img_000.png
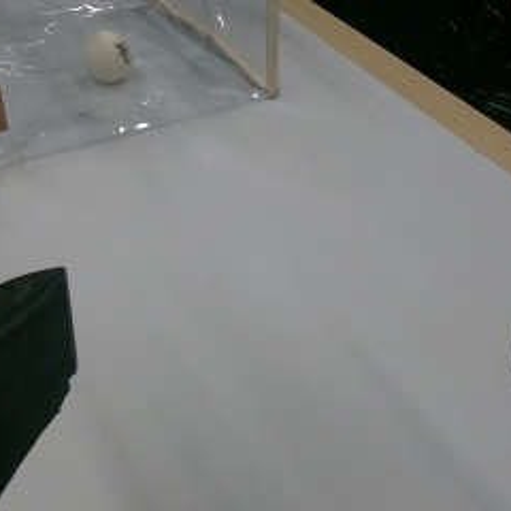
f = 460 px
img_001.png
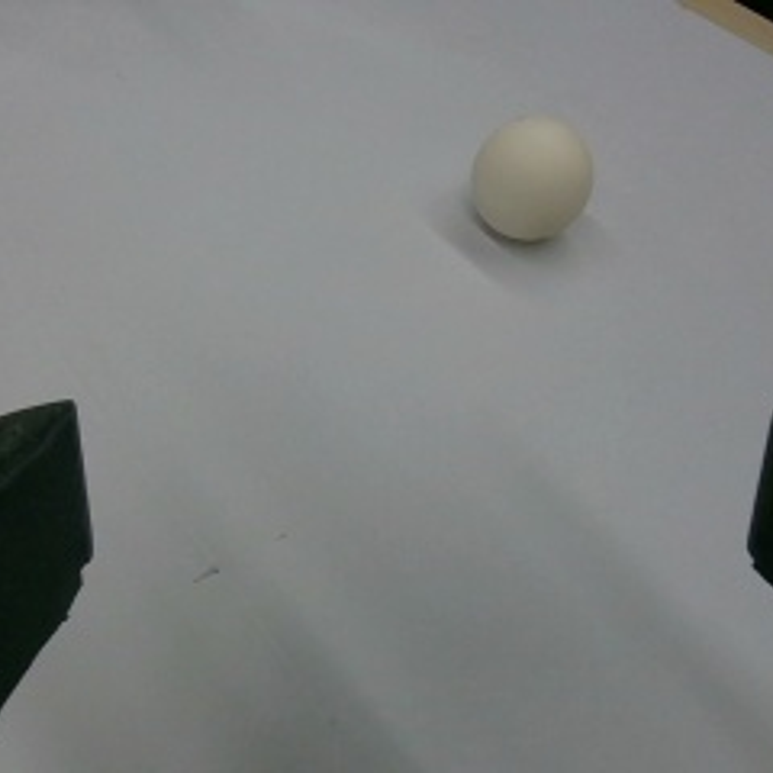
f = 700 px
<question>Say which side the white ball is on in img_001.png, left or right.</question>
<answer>right</answer>
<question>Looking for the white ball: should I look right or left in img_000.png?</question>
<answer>left</answer>
